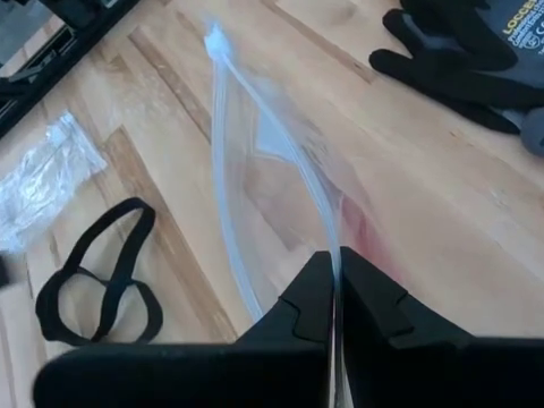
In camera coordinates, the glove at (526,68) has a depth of 24 cm.
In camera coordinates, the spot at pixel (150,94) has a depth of 44 cm.
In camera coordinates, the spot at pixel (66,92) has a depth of 54 cm.
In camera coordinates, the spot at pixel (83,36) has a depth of 54 cm.
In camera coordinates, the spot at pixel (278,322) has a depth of 6 cm.
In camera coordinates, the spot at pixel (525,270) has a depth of 21 cm.
